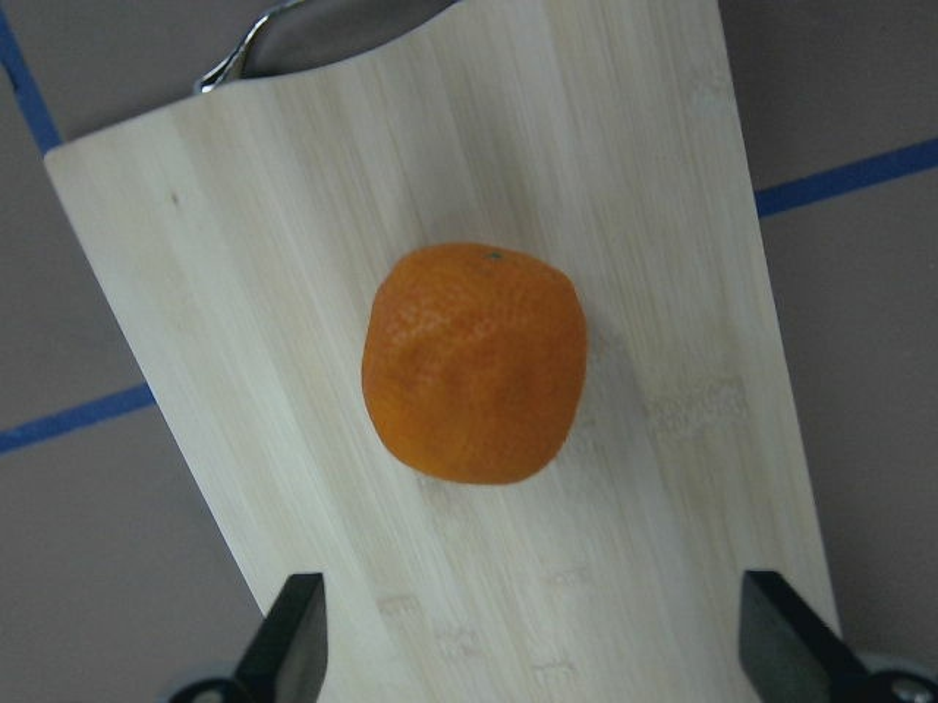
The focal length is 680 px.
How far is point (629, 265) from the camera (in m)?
0.242
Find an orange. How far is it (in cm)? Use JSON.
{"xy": [474, 362], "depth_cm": 18.7}
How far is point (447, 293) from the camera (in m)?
0.193
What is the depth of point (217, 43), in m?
0.238
